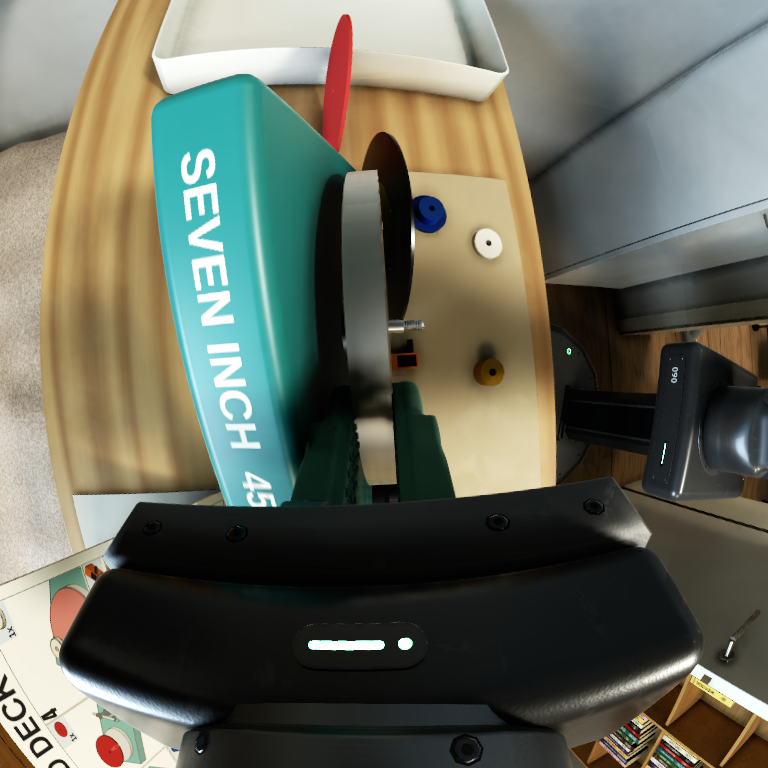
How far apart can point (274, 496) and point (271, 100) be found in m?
0.126

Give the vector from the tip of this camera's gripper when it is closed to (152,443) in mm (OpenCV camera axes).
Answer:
(-238, 54, 190)

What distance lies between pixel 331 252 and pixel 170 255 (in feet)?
0.299

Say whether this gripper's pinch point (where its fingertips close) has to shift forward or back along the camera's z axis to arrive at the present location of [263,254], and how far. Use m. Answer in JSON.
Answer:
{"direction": "back", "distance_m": 0.068}

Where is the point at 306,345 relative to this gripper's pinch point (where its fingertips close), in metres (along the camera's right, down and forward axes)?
(-0.023, -0.022, -0.033)

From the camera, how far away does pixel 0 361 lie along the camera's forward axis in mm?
496

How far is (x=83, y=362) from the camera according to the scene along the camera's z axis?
13.07 inches

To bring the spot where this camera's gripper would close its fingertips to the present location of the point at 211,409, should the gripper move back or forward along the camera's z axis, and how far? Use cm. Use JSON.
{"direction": "back", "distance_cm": 5.0}

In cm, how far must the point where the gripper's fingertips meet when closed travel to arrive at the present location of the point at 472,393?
28.2

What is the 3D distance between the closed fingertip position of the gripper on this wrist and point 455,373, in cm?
27.0

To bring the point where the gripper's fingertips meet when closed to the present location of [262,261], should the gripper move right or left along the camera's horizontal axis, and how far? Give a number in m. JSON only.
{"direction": "left", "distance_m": 0.029}

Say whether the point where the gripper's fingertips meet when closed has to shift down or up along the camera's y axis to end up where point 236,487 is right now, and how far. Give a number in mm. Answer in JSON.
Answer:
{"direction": "down", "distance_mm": 27}

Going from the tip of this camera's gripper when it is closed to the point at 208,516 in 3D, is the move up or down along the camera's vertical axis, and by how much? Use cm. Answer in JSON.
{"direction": "down", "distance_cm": 1.9}

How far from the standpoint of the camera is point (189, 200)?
0.288 ft

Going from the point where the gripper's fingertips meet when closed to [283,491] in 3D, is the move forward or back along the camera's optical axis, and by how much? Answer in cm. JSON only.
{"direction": "back", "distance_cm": 3.9}

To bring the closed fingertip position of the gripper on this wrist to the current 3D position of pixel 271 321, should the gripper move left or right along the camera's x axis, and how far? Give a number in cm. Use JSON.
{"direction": "left", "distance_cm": 2.8}

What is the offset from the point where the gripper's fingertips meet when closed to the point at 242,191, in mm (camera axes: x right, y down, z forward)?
(-33, -58, -76)

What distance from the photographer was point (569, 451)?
3.827ft

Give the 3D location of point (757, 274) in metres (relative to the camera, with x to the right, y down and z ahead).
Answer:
(1.227, -0.360, 0.818)
